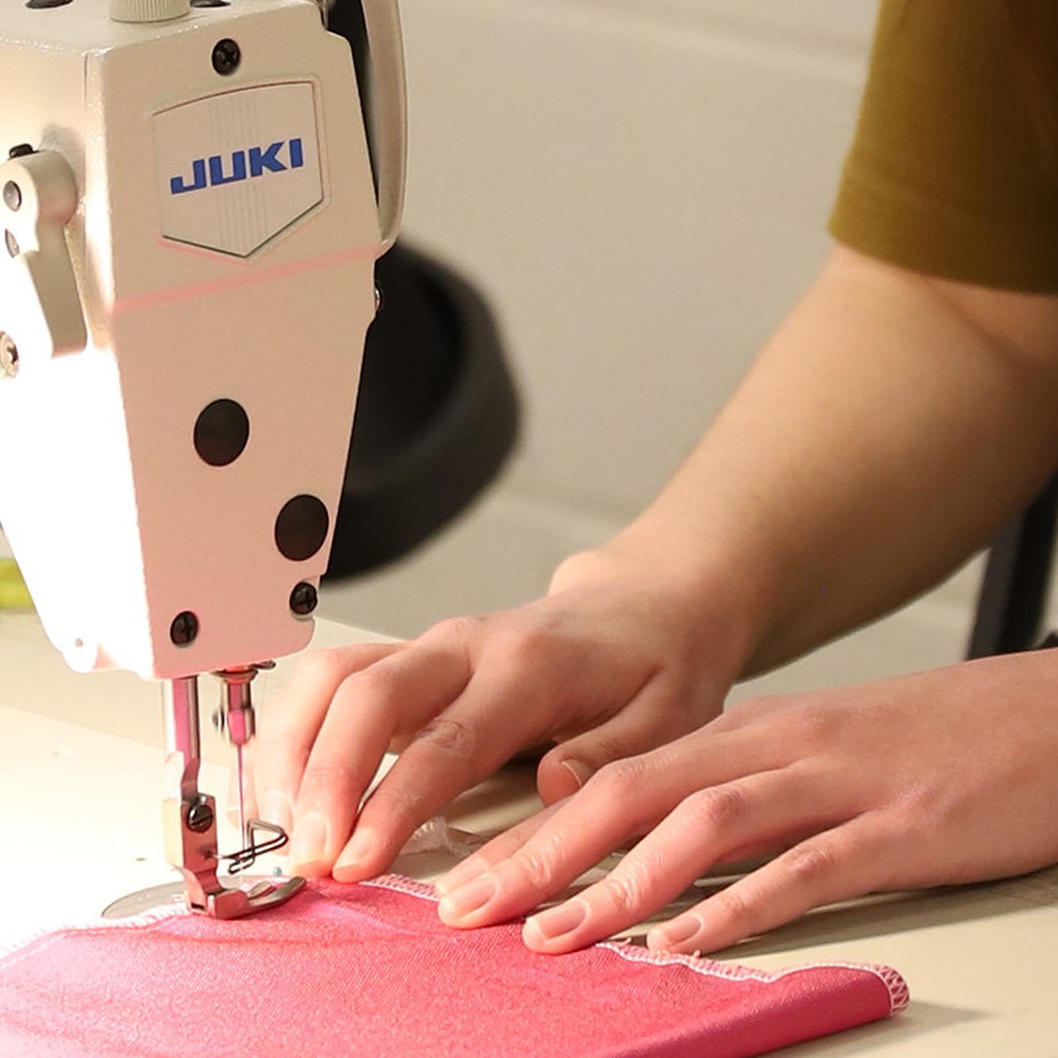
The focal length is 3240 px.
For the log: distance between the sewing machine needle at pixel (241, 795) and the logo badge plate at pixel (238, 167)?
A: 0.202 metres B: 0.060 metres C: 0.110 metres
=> A
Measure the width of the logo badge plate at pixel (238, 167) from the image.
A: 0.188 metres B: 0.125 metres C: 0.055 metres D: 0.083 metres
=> C
